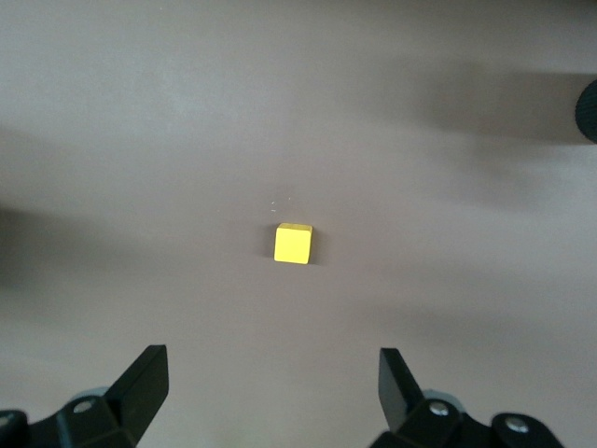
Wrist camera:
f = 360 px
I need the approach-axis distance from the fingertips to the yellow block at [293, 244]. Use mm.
357mm.
